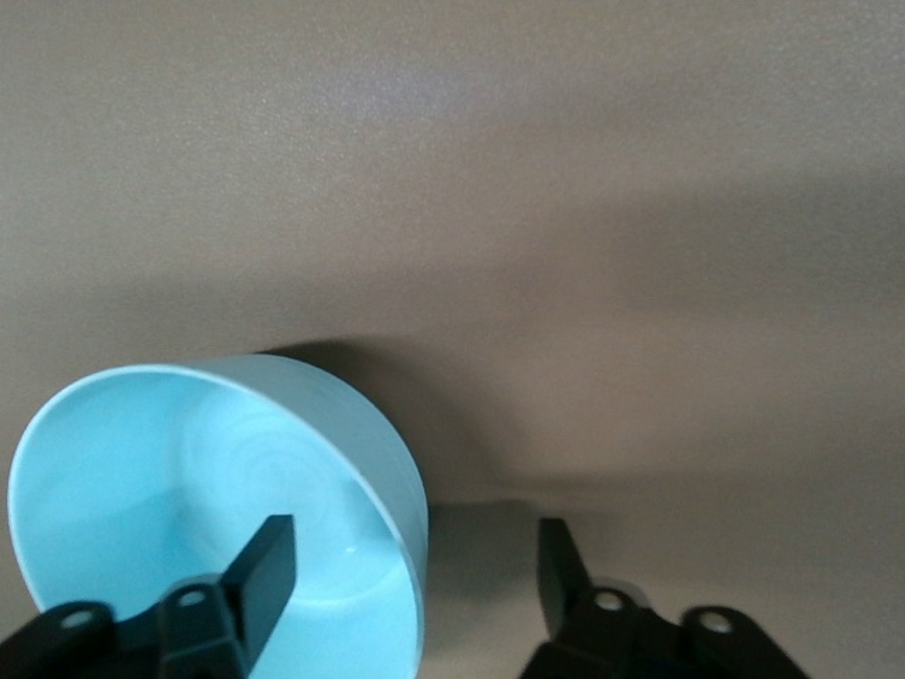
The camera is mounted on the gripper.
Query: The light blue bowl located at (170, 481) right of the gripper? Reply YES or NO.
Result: NO
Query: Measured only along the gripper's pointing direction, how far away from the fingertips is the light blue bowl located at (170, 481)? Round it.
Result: 1 in more.
